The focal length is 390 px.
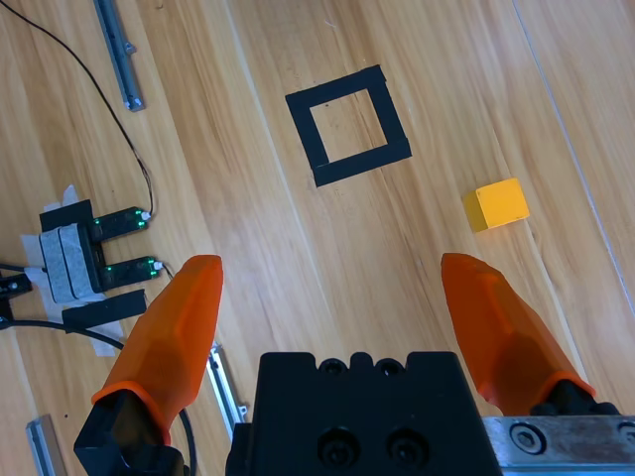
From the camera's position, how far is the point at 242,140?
1.316ft

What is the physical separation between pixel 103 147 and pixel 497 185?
395 millimetres

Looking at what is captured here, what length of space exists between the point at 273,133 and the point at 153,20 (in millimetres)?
180

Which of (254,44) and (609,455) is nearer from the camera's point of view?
(609,455)

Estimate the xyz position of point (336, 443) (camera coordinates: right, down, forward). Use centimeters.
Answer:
(0.3, 3.5, 6.8)

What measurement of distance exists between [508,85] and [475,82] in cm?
3.4

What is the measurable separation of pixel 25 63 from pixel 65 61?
0.044 metres

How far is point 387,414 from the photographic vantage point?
7.0 centimetres

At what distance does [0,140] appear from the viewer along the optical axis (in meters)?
0.407

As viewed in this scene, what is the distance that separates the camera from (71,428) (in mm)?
390

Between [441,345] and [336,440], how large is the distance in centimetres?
34.5

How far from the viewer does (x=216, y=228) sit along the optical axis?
0.397 metres

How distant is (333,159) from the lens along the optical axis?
1.304 ft

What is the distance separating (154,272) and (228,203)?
0.330 feet

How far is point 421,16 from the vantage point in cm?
40.3

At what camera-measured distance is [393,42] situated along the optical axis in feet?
1.319

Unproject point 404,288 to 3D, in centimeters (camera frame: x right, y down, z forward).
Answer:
(8.7, 4.2, 38.9)

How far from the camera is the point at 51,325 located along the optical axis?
39.1 centimetres

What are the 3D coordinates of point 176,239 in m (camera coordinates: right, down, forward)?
(-0.145, -0.007, 0.398)

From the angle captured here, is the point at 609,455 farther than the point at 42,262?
No
